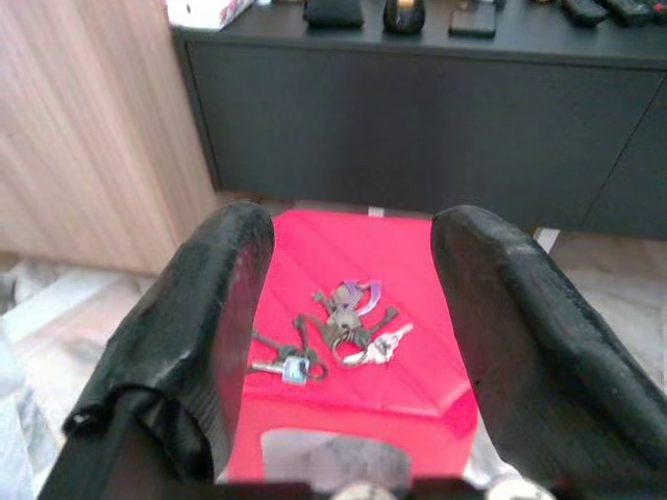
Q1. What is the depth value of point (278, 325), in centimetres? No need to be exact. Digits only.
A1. 45

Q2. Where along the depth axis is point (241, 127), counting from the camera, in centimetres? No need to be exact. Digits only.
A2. 86

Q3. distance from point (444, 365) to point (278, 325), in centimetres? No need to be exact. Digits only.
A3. 17

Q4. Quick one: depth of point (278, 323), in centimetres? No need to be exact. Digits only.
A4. 45

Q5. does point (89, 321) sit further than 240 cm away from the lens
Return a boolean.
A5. false

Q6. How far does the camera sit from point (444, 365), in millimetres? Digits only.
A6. 405

